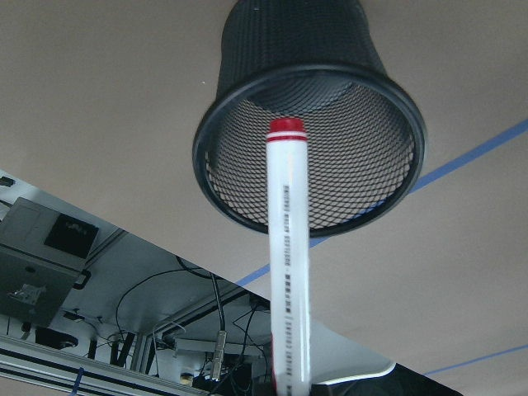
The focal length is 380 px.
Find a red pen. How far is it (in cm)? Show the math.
Location: (287, 248)
Opposite edges: (270, 257), (309, 256)
Span in the image = √((309 − 270)² + (257 − 256)²) = 39 px
Physical span ≈ 1.2 cm
Distance = focal length × physical span / span in the image = 380 × 1.2 / 39 = 11.7 cm
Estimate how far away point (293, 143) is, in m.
0.12
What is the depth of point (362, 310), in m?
0.47
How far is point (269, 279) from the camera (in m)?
0.42
